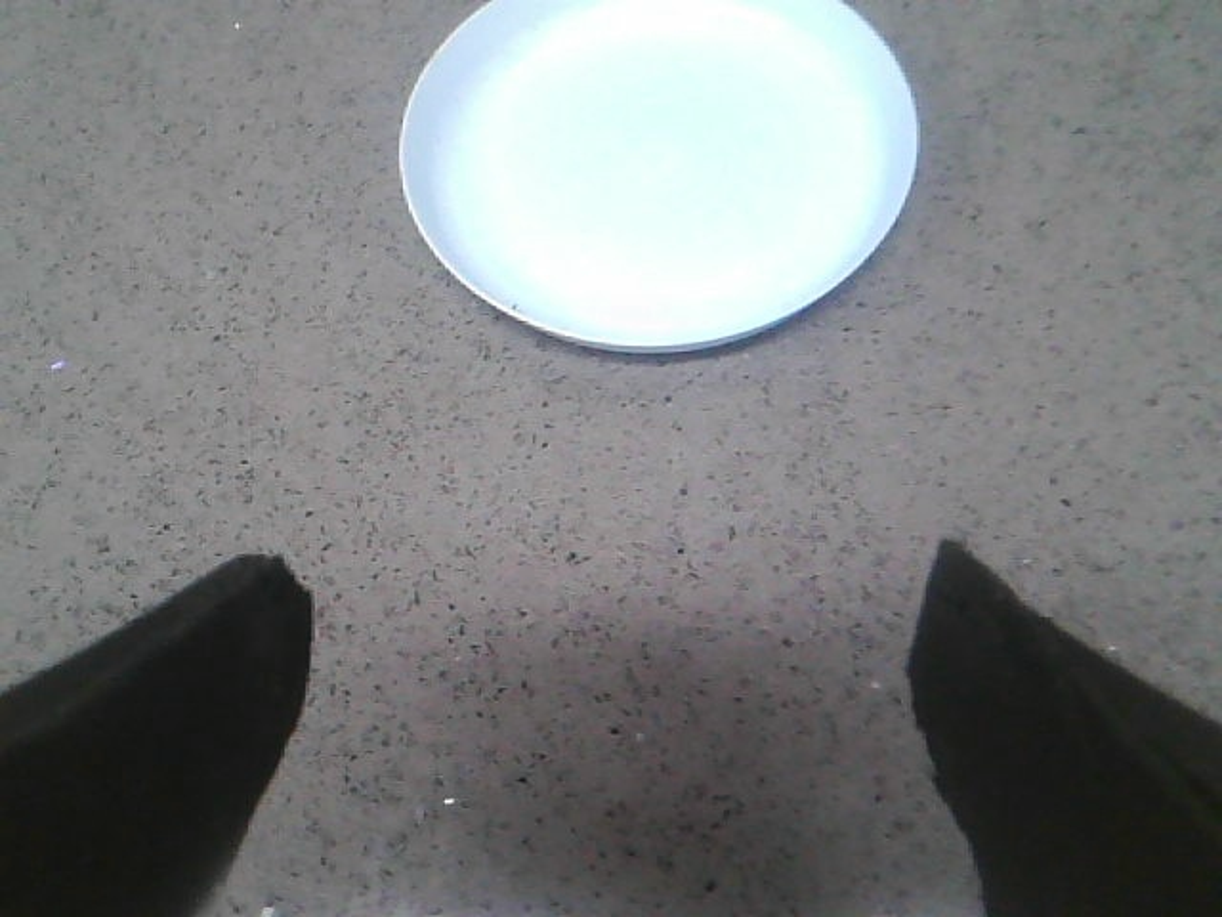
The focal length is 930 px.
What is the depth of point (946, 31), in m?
0.377
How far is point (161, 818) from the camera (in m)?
0.081
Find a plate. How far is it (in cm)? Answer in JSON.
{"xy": [659, 161], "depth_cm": 35.5}
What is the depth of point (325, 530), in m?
0.296
